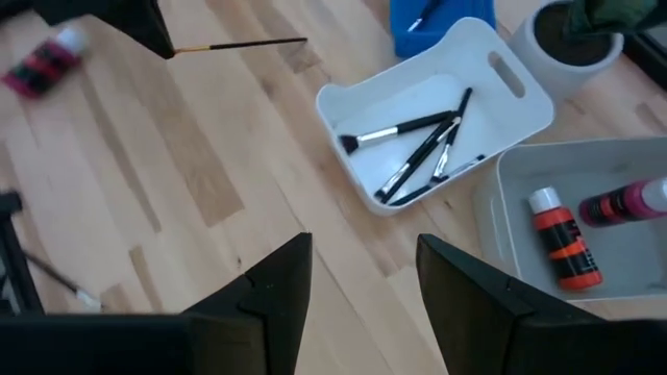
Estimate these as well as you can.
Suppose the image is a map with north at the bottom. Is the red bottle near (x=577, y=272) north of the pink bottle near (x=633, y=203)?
yes
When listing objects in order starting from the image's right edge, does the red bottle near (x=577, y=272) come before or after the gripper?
before
